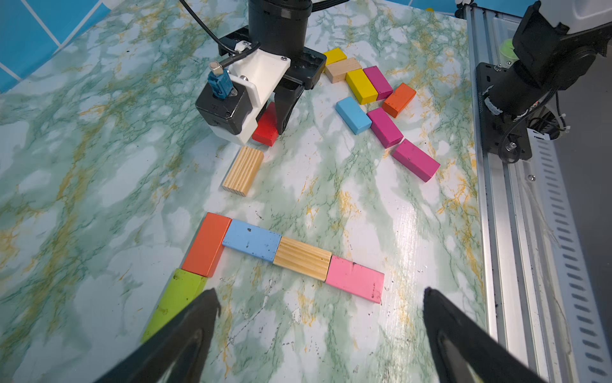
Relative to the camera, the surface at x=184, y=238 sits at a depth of 248 millimetres.
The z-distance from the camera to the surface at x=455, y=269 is 256 millimetres.
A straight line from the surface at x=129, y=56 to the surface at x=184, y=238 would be 336 millimetres long.
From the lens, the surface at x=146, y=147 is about 296 millimetres away.
